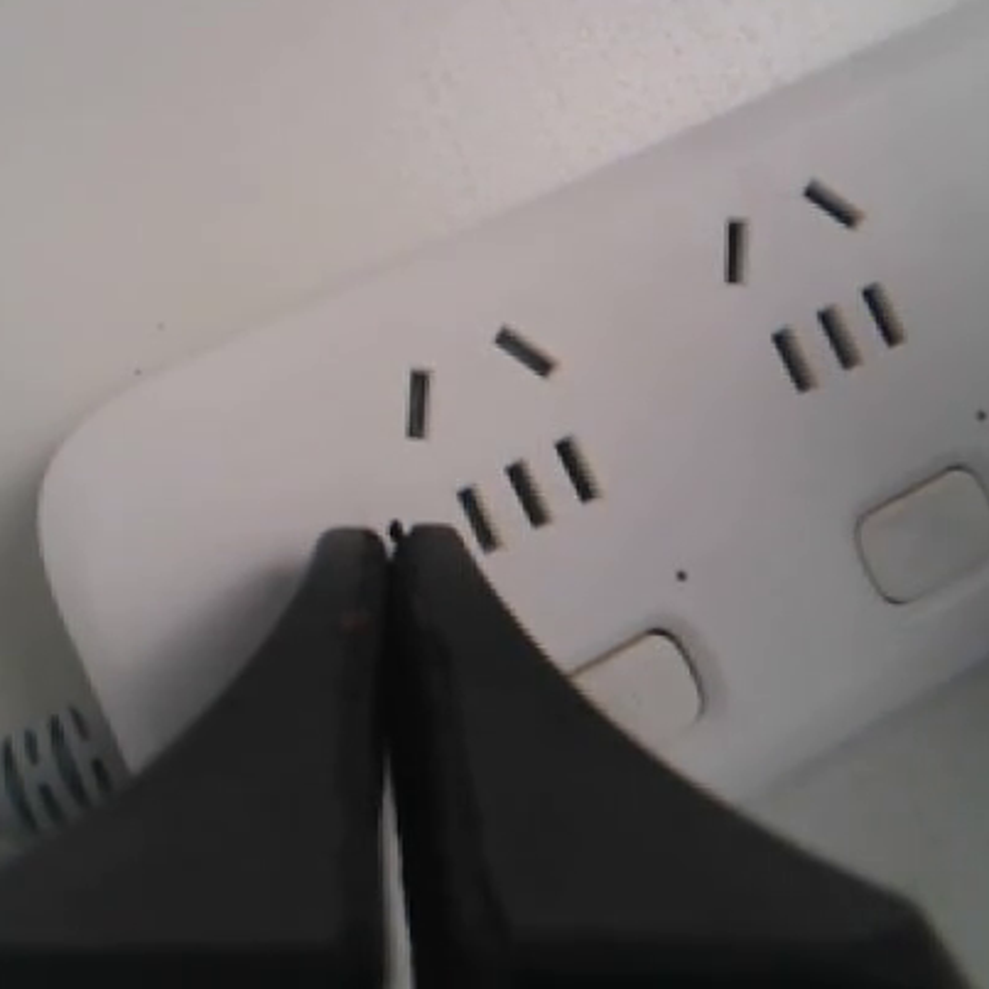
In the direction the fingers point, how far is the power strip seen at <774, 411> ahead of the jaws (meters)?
About 0.028 m.
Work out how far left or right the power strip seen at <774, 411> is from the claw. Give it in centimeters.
Right: 4.5 cm.
